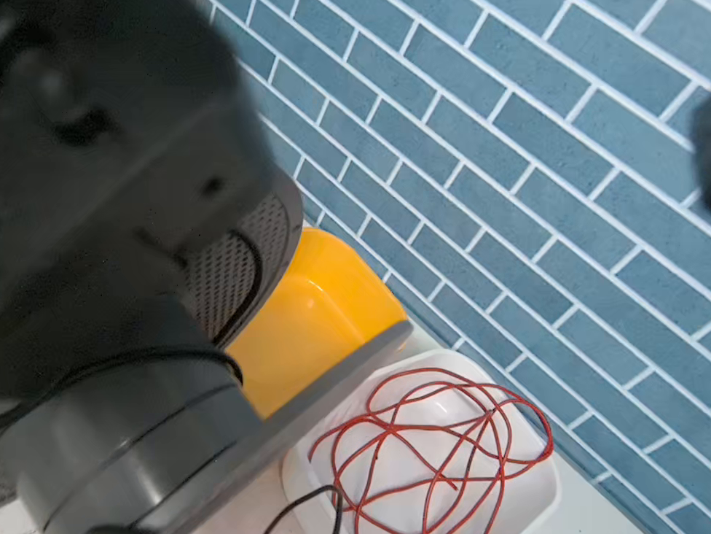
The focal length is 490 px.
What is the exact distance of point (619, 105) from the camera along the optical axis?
0.50 m

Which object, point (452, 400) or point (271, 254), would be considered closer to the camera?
point (271, 254)

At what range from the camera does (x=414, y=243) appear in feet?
2.12

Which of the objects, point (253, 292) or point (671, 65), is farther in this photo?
point (671, 65)

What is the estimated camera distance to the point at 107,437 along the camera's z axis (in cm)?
12.7

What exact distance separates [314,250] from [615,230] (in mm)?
301

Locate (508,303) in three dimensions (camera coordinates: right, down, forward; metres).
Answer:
(0.176, 0.043, 0.604)

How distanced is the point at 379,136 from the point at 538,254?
0.740 ft

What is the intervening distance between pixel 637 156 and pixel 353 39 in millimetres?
323

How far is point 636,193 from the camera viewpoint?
1.674ft

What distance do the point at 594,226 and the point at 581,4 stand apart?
191 millimetres

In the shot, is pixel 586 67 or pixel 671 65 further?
pixel 586 67

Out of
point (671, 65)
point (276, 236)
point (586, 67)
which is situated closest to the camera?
point (276, 236)

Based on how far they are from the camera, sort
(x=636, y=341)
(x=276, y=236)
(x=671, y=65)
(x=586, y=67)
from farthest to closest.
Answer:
(x=636, y=341) → (x=586, y=67) → (x=671, y=65) → (x=276, y=236)

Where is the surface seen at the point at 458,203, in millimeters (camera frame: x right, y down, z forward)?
(116, -66, 602)

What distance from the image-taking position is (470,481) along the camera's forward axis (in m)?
0.45

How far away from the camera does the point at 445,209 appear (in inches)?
24.05

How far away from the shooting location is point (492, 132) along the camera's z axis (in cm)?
56.0

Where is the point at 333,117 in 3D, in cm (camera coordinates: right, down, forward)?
(-3.2, -17.7, 65.2)

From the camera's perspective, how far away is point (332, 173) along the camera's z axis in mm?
679

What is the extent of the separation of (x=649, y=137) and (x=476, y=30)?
18.9 centimetres

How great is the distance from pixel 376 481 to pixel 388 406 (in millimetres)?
69

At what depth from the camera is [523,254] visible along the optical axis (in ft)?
1.90
